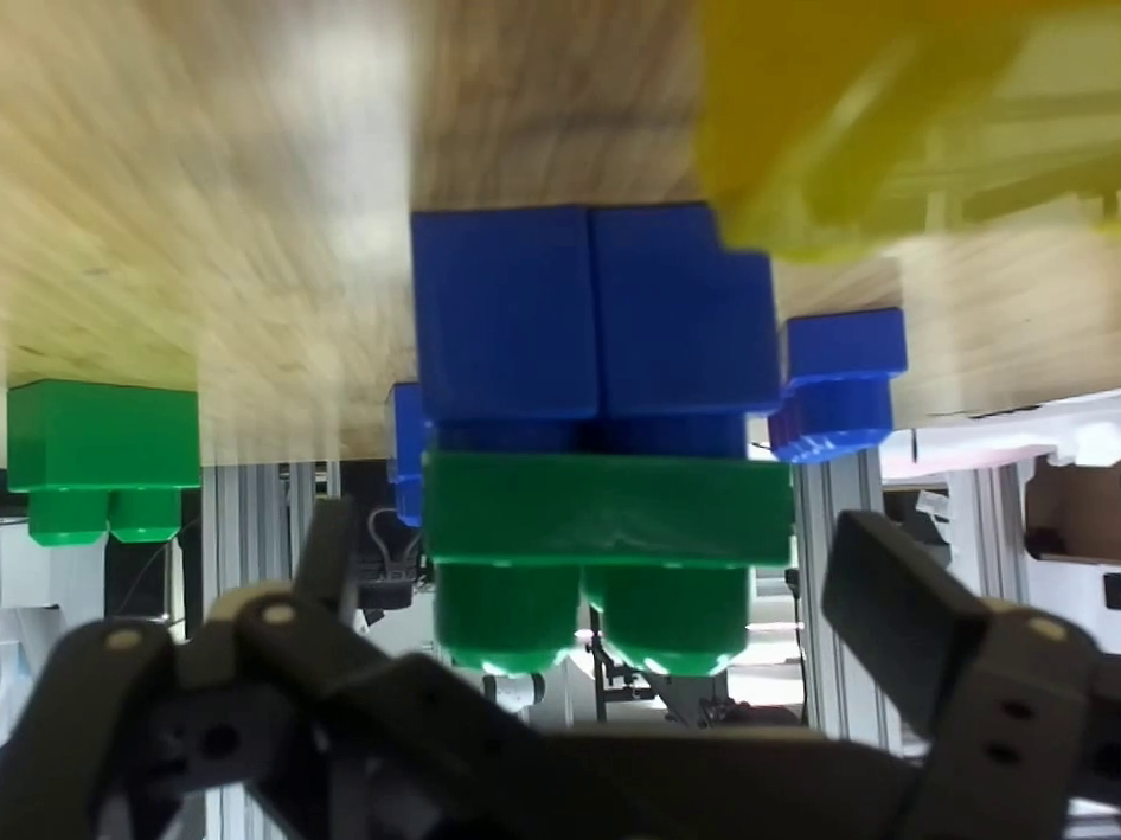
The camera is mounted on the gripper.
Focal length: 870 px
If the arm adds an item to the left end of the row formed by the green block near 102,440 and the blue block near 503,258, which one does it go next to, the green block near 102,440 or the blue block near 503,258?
The green block

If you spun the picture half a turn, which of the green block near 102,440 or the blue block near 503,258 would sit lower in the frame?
The blue block

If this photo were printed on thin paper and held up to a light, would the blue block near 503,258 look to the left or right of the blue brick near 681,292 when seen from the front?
Left

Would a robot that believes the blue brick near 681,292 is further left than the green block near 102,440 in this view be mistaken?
Yes

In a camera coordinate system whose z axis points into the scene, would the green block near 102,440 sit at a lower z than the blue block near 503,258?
No

